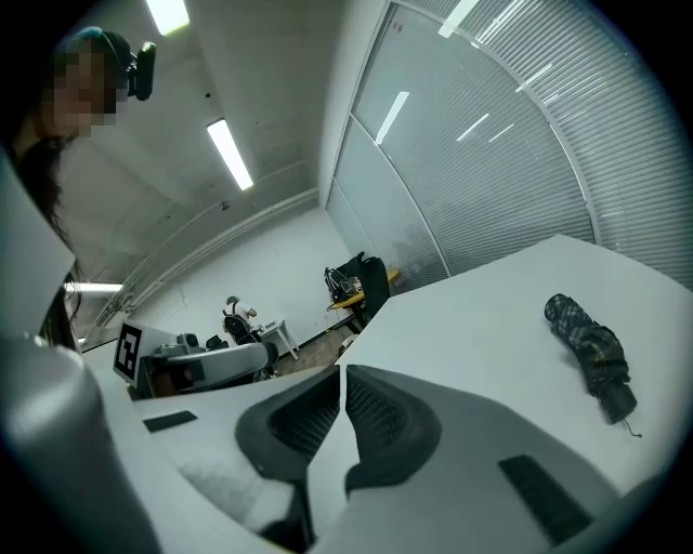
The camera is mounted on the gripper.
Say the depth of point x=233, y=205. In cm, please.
about 241.3 cm
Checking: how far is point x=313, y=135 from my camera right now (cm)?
about 178.2 cm
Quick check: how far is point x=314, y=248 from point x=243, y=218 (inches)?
about 62.2 in
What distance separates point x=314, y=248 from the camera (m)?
about 2.993 m
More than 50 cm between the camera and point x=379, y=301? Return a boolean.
true
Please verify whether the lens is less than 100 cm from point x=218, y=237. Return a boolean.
false
